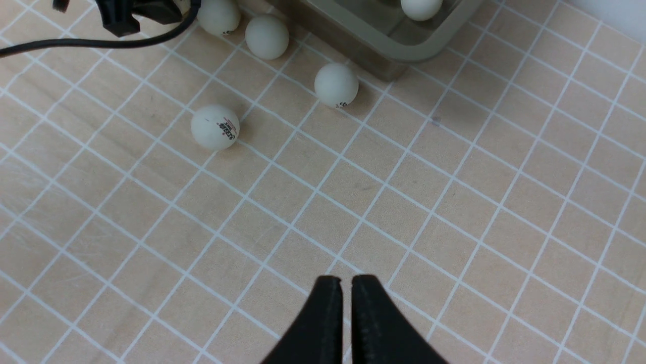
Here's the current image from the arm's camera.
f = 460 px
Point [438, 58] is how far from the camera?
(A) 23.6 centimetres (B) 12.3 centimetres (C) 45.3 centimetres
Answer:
C
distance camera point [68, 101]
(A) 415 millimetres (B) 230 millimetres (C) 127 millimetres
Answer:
A
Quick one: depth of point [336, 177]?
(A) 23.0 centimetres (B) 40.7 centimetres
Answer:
B
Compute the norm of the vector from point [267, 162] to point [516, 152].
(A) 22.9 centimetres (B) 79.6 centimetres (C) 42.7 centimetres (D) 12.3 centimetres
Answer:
A
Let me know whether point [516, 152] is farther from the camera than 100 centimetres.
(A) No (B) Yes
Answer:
A
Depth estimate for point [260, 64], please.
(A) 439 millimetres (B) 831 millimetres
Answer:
A
